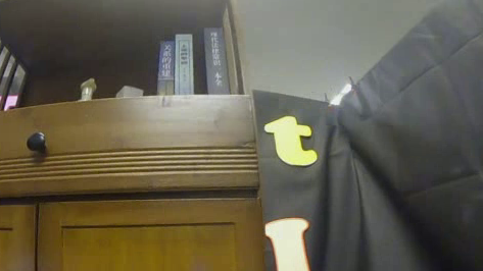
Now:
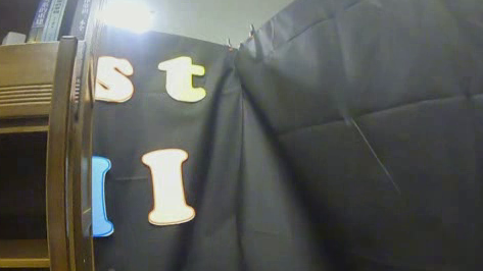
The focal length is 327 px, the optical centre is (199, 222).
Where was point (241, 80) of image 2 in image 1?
[349, 139]
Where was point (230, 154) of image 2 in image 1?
[348, 219]
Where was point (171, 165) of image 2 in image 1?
[291, 235]
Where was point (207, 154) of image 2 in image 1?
[326, 221]
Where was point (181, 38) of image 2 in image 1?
[279, 96]
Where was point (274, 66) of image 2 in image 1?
[387, 121]
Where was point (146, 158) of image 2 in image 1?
[267, 229]
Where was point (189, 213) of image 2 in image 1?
out of view
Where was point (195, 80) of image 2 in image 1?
[304, 142]
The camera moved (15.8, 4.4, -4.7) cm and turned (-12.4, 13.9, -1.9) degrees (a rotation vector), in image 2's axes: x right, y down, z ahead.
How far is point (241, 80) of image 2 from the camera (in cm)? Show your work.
In image 1: (349, 139)
Lens distortion: too large to triangulate
Depth by eye ≈ 126.7 cm
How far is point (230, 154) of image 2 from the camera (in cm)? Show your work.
In image 1: (348, 219)
Lens distortion: too large to triangulate
Depth by eye ≈ 126.4 cm
